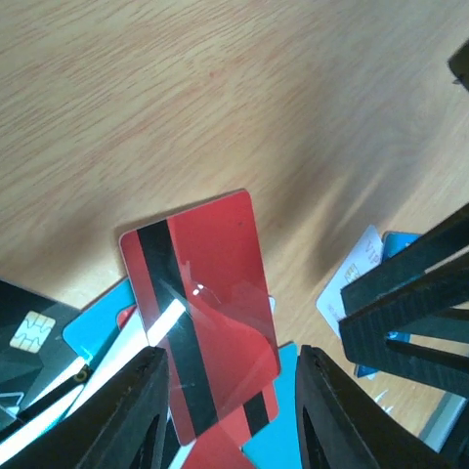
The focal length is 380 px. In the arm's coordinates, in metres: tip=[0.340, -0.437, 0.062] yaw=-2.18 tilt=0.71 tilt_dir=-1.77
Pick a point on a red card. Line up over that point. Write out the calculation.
Red card: pixel (194, 263)
Where the gripper would land: (152, 311)
Offset right in the picture ≈ 0.017 m
Offset up in the picture ≈ 0.014 m
Picture right, in the arm's axes = (cos(yaw), sin(yaw)) = (cos(-2.18), sin(-2.18)) = (-0.572, -0.820)
Picture up, in the arm's axes = (-sin(yaw), cos(yaw)) = (0.820, -0.572)
Move = offset right · picture right + offset up · picture up = 0.017 · (-0.572, -0.820) + 0.014 · (0.820, -0.572) = (0.002, -0.022) m
Target = tip + move = (0.340, -0.437) + (0.002, -0.022) = (0.342, -0.459) m
Length of the move = √(0.002² + (-0.022)²) = 0.022 m
Lined up before the move (within 0.02 m)? 0.022 ≥ 0.02, so no
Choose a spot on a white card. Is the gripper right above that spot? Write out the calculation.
White card: pixel (363, 258)
Where the gripper would land: (152, 311)
Offset right in the picture ≈ 0.119 m
Offset up in the picture ≈ 0.000 m
Picture right, in the arm's axes = (cos(yaw), sin(yaw)) = (cos(-2.18), sin(-2.18)) = (-0.572, -0.820)
Picture up, in the arm's axes = (-sin(yaw), cos(yaw)) = (0.820, -0.572)
Move = offset right · picture right + offset up · picture up = 0.119 · (-0.572, -0.820) + 0.000 · (0.820, -0.572) = (-0.068, -0.098) m
Target = tip + move = (0.340, -0.437) + (-0.068, -0.098) = (0.272, -0.535) m
Length of the move = √((-0.068)² + (-0.098)²) = 0.119 m
Lined up (within 0.02 m)? 0.119 ≥ 0.02, so no
